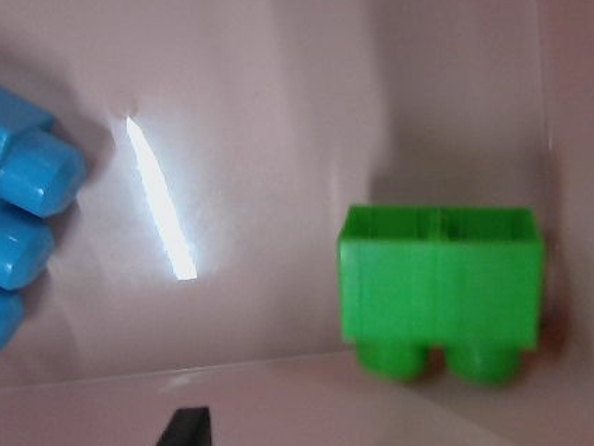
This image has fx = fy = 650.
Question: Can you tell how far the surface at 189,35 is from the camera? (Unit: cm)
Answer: 23.4

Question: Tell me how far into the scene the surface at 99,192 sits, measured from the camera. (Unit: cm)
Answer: 25.8

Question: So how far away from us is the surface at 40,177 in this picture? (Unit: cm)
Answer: 23.0

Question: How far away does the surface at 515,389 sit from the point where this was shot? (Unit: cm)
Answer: 22.5

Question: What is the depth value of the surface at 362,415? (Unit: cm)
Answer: 23.0

